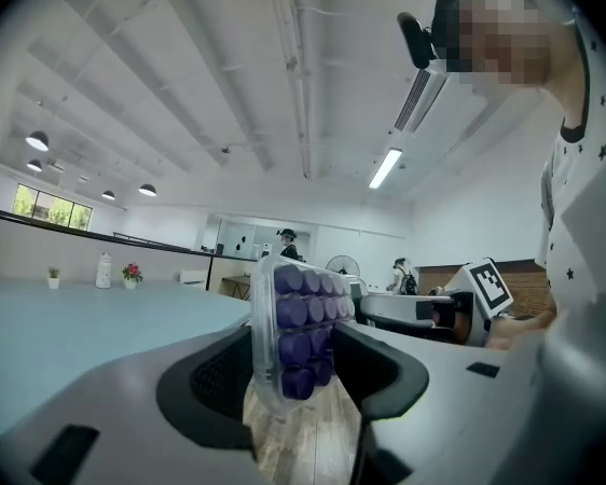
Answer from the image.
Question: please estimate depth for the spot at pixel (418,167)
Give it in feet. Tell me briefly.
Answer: Close to 9.1 feet.

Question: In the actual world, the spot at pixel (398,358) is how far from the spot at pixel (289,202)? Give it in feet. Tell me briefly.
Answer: Somewhere around 13.8 feet.

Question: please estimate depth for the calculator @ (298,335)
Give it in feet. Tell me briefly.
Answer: 0.3 feet or so.

